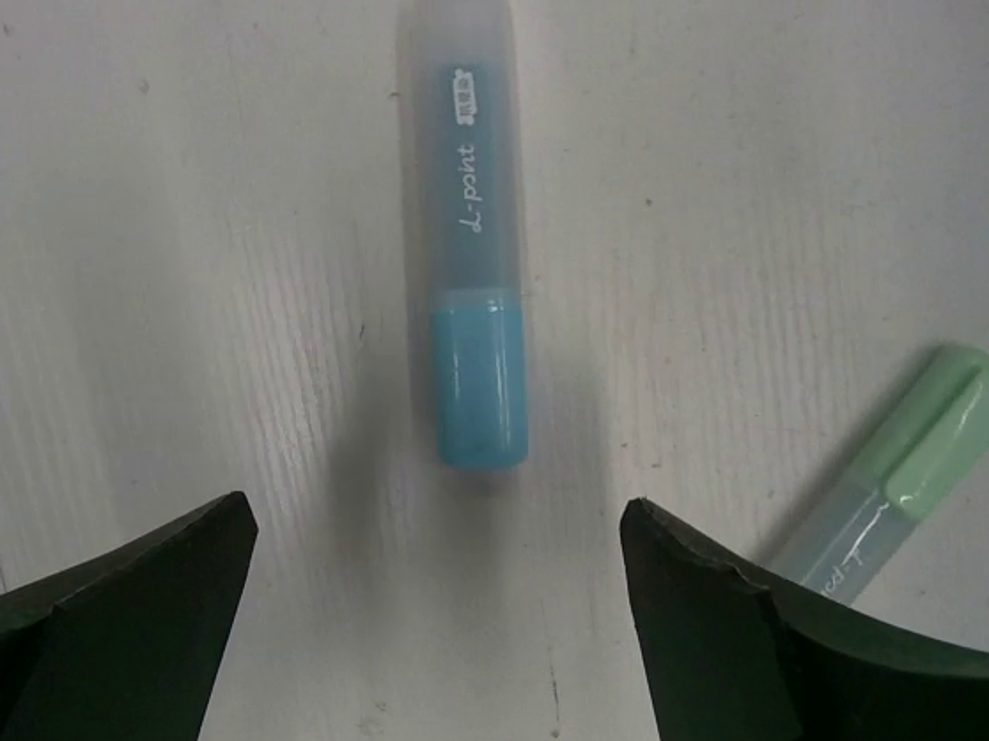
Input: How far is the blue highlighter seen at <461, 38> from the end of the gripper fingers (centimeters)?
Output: The gap is 12.0 cm.
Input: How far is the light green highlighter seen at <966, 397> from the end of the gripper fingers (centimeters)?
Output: The gap is 13.6 cm.
